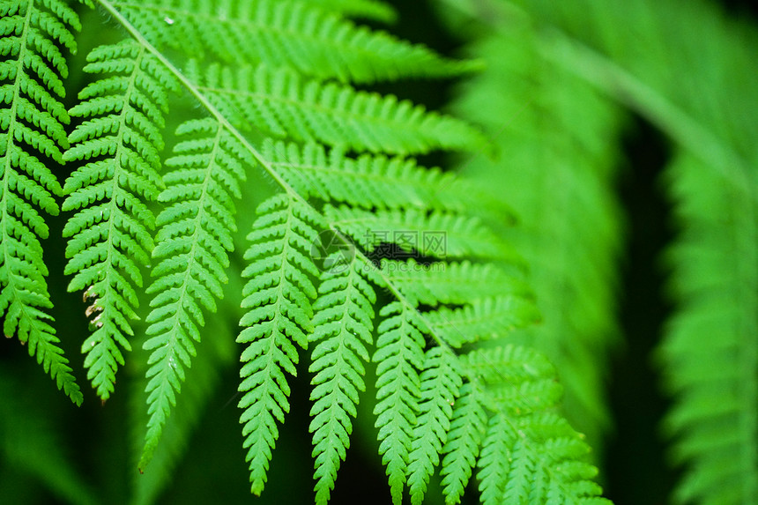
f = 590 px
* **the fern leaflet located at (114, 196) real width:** 1.0 in
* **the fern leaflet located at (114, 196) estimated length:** 3.7 in
